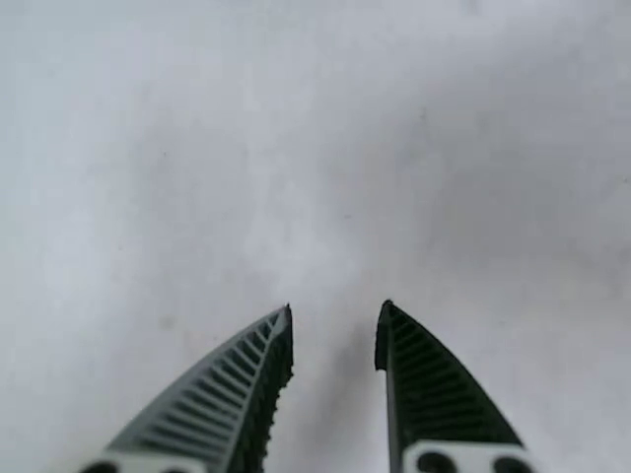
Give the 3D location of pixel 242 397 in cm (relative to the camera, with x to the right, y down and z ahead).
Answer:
(-1.5, 3.4, 9.4)

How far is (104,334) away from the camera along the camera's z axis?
164mm

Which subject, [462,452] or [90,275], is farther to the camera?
[90,275]

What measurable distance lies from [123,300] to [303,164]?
0.083m

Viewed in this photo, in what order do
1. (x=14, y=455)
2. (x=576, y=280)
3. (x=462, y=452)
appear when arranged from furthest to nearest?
(x=14, y=455) → (x=576, y=280) → (x=462, y=452)

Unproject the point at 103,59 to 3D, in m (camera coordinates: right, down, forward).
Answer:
(-0.089, -0.074, 0.188)

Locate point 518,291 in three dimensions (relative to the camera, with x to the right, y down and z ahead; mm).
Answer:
(59, 16, 129)

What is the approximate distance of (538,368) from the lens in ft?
0.406

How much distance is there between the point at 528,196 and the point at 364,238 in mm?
51

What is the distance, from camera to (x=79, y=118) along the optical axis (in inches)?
7.28

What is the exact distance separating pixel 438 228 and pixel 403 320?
0.036 meters

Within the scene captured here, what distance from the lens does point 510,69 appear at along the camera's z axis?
0.143 meters

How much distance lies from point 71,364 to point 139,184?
2.79 inches

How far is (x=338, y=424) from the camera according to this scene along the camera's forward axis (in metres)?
0.135

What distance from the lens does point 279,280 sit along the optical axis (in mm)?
150

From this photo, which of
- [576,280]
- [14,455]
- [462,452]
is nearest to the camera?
[462,452]

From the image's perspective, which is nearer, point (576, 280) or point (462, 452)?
point (462, 452)

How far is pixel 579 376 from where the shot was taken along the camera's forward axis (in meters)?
0.121

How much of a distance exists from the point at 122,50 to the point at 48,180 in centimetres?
6.2

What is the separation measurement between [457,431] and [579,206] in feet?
0.269

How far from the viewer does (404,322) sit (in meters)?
0.117

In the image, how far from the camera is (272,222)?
154 millimetres
